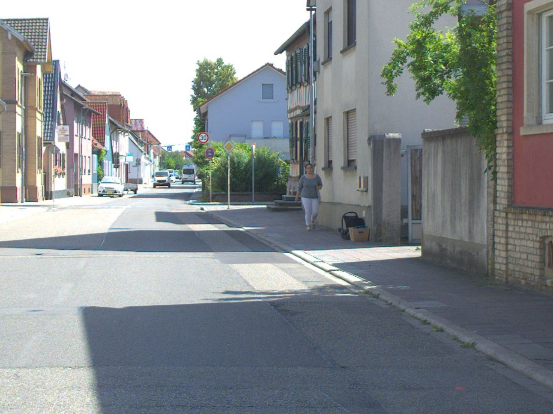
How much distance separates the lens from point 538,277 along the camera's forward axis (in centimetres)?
1745

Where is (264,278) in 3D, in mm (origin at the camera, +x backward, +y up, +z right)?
(-20478, -988, -165)

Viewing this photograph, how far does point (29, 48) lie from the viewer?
72383 millimetres

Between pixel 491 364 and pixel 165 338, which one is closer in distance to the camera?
pixel 491 364

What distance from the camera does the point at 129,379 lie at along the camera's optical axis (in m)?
10.5

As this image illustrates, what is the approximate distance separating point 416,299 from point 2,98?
44.5 metres

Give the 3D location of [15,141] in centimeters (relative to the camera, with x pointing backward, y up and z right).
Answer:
(-7241, 323, -1294)

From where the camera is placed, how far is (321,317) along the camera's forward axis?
50.4 feet

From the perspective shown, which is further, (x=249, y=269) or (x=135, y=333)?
(x=249, y=269)

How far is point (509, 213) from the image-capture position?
19.2 metres

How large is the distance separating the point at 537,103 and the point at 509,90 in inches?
39.8

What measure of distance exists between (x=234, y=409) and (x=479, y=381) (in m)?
2.23

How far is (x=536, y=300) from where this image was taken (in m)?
16.3

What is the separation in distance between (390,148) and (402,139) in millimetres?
1315

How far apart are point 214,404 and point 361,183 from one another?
2363 centimetres

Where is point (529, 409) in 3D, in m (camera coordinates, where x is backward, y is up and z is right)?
(-9.55, -1.30, 1.63)

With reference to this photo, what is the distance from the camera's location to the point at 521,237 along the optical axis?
59.6 ft

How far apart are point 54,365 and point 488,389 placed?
333 centimetres

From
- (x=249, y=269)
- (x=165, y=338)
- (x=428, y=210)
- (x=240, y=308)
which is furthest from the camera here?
(x=428, y=210)

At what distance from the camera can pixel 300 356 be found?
12.2 metres

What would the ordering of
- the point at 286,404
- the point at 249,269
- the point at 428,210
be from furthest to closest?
the point at 428,210 → the point at 249,269 → the point at 286,404

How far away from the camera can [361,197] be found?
3297 cm

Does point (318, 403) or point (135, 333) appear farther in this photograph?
point (135, 333)
